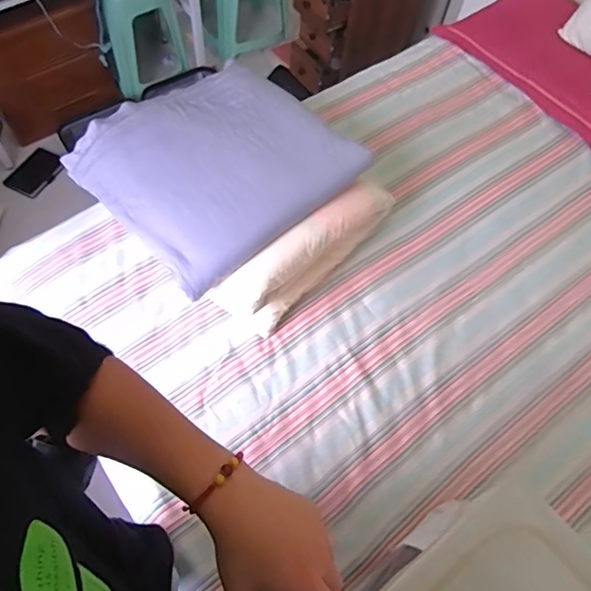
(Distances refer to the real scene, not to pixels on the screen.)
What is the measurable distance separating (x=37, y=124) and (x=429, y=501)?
196.9cm

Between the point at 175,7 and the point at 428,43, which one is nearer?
the point at 428,43

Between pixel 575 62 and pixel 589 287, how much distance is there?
32.22 inches

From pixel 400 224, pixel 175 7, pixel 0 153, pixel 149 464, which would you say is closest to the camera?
pixel 149 464

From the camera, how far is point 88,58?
188.4 centimetres

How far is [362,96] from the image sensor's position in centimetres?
161.3

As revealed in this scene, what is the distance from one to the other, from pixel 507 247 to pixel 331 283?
48.4cm

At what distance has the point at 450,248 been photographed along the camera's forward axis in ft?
4.483

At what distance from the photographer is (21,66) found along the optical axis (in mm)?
1816

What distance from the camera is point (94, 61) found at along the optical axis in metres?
1.913

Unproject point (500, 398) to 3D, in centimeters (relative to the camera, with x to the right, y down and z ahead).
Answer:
(46.1, 23.3, 117.7)

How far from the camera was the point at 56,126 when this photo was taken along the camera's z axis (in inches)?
81.69

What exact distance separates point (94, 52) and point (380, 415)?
1632 mm

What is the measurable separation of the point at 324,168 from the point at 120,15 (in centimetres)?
130.2

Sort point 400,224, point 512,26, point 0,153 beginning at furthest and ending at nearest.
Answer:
1. point 0,153
2. point 512,26
3. point 400,224

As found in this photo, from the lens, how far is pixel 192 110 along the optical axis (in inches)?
47.00

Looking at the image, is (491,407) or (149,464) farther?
(491,407)

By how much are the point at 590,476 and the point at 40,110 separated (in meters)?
2.154

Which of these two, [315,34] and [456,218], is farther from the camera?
[315,34]

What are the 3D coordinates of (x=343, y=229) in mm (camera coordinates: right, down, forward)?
(109, -150, 1184)

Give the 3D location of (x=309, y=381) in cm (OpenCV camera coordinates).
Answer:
(3.2, 19.7, 117.8)

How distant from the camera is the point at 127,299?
1236mm

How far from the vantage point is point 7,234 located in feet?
6.106
